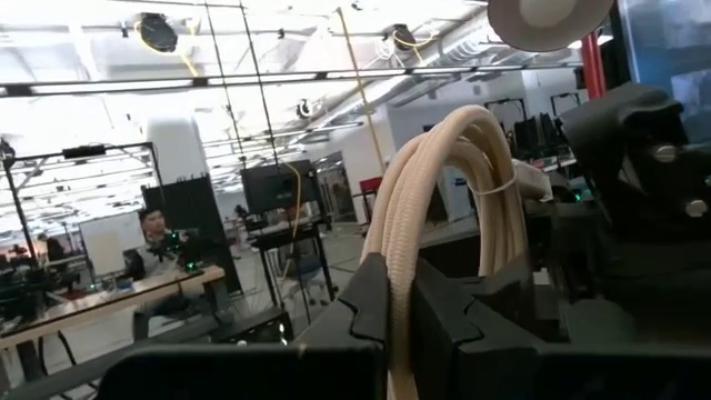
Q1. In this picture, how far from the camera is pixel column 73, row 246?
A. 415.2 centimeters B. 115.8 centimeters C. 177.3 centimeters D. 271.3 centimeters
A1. D. 271.3 centimeters

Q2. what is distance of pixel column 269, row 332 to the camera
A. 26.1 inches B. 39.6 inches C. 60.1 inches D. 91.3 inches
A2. D. 91.3 inches

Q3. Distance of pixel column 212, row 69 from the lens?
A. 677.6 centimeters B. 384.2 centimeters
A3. B. 384.2 centimeters

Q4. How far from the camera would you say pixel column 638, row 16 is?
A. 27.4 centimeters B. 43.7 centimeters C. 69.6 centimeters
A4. C. 69.6 centimeters

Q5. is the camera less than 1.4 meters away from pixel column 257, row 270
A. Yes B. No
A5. B. No

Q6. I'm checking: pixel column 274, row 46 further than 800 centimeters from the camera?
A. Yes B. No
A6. B. No

